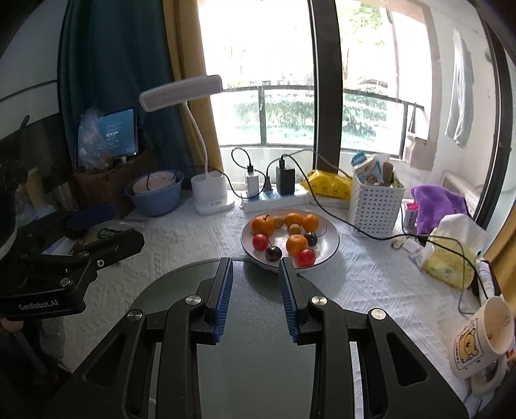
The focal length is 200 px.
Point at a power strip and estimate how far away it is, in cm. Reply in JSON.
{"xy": [267, 201], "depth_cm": 47.8}
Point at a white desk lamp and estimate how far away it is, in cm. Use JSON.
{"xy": [212, 198], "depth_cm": 51.3}
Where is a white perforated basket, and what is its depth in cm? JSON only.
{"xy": [373, 205], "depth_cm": 32.6}
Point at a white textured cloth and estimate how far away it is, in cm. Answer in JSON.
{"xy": [377, 275], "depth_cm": 27.6}
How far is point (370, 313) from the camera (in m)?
0.06
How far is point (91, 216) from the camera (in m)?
0.15
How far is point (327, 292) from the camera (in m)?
0.27
